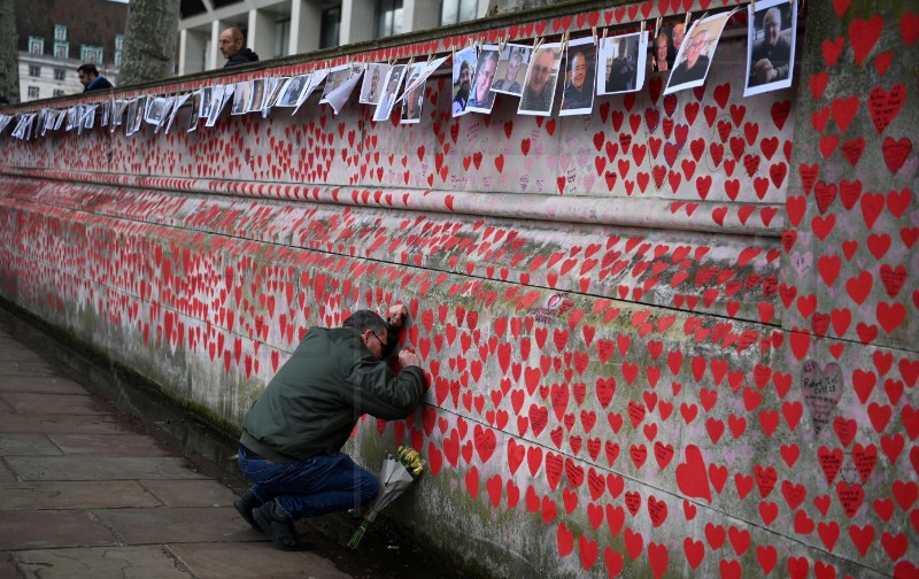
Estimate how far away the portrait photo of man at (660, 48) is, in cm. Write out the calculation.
Endpoints: (662, 29), (661, 71)
Actual size ≈ 15.4 cm
Size in the image = sqrt((662 - 661)^2 + (71 - 29)^2) = 42 px
Focal length ≈ 1110 px
Distance = focal length * actual size / size in the image = 1110 * 15.4 / 42 = 407.0 cm
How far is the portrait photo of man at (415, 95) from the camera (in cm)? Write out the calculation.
Endpoints: (418, 62), (409, 124)
Actual size ≈ 31.5 cm
Size in the image = sqrt((418 - 409)^2 + (124 - 62)^2) = 63 px
Distance = focal length * actual size / size in the image = 1110 * 31.5 / 63 = 555.0 cm
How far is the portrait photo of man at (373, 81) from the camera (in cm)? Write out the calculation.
Endpoints: (378, 63), (368, 105)
Actual size ≈ 23.3 cm
Size in the image = sqrt((378 - 368)^2 + (105 - 63)^2) = 43 px
Distance = focal length * actual size / size in the image = 1110 * 23.3 / 43 = 601.5 cm
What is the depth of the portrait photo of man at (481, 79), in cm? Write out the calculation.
Endpoints: (492, 45), (478, 112)
Actual size ≈ 31.0 cm
Size in the image = sqrt((492 - 478)^2 + (112 - 45)^2) = 68 px
Distance = focal length * actual size / size in the image = 1110 * 31.0 / 68 = 506.0 cm
